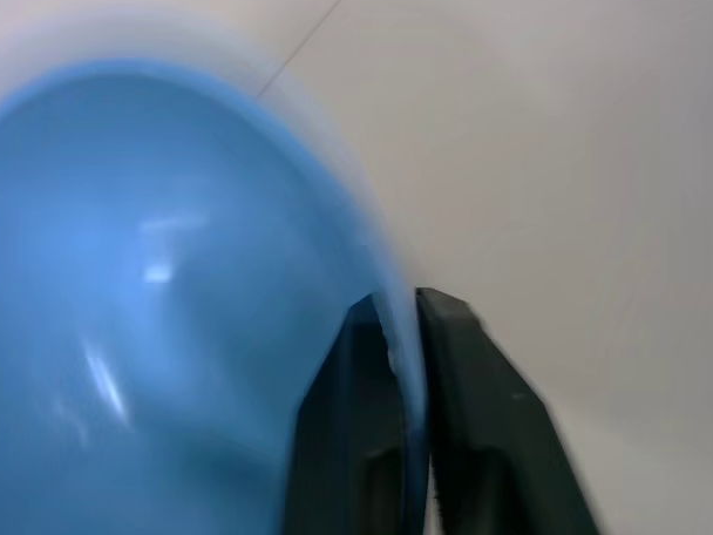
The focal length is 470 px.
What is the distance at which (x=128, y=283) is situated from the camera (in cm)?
13.3

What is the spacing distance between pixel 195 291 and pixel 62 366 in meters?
0.04

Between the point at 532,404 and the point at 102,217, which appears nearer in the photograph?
the point at 532,404

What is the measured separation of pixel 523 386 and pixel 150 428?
10.8 cm

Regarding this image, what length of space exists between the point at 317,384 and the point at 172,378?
80mm

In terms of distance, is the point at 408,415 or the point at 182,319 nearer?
the point at 408,415

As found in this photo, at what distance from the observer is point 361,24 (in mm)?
176

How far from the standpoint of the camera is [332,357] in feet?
0.23

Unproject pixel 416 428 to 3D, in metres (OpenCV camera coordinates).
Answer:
(0.009, 0.024, 0.067)

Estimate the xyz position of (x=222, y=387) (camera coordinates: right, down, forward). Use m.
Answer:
(-0.036, 0.033, 0.125)

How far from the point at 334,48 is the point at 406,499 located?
16.6 cm

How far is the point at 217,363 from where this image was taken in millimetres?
126

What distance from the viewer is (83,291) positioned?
13.2cm

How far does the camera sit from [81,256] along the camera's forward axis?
0.13m

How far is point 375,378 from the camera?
0.07m

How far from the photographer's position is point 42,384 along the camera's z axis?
0.426ft

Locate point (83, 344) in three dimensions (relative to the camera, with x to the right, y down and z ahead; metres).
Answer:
(-0.079, 0.022, 0.133)

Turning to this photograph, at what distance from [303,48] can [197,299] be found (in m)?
0.12

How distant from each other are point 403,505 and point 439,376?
0.02 metres

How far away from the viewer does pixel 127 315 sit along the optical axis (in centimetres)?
13.3
